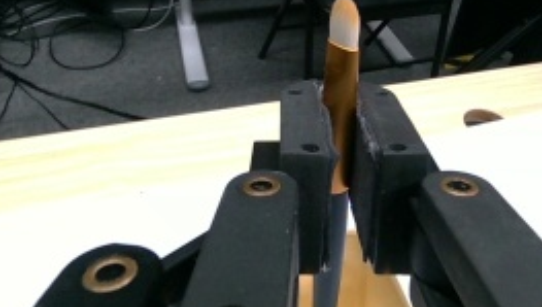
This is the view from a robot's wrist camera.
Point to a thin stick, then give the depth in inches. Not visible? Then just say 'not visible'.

(339,91), 3.9 inches

